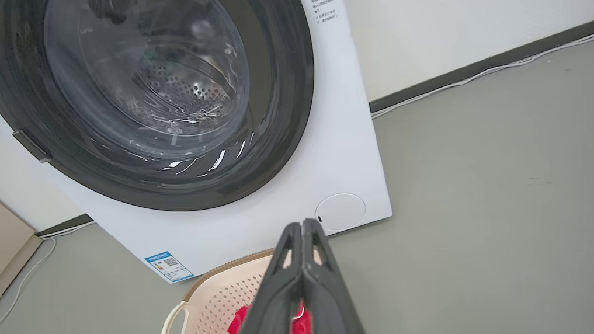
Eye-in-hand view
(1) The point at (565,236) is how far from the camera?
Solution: 515 mm
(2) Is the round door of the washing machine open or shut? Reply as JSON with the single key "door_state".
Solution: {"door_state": "shut"}
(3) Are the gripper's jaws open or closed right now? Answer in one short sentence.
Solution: The gripper's jaws are closed.
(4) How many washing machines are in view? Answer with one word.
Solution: One
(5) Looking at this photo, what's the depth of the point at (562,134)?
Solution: 736 mm
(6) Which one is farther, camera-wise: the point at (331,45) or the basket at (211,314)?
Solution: the basket at (211,314)
